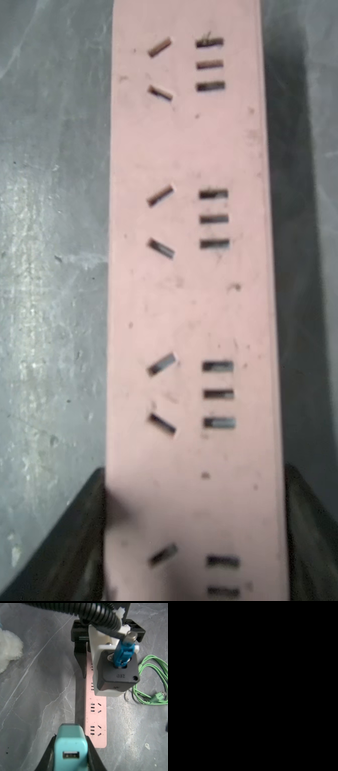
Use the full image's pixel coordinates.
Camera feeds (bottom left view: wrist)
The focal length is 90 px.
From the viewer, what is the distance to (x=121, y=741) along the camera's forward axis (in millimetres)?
220

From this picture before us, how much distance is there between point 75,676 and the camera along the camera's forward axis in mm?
240

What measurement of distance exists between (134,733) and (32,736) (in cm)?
23.1

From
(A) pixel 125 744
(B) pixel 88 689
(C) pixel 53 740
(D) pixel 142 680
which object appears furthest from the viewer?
(D) pixel 142 680

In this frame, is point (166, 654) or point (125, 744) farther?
point (166, 654)

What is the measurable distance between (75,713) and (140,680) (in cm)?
18.3

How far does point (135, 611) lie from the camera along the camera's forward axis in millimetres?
302

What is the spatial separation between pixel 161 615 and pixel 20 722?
472 mm

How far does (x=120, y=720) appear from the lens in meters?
0.230

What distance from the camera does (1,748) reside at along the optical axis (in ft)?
0.616

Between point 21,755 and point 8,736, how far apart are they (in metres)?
0.050

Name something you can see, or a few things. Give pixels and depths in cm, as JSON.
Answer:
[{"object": "small teal adapter", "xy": [70, 751], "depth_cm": 6.9}]

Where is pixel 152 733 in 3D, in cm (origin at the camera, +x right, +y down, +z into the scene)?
(15.0, 9.8, 23.1)

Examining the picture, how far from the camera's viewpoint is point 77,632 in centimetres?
13.9

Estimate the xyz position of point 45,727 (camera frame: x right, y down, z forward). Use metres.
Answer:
(-0.090, 0.088, 0.207)

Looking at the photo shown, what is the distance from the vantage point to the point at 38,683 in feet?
0.740

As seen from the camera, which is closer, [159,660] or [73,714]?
[73,714]

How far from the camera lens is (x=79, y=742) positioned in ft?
0.232
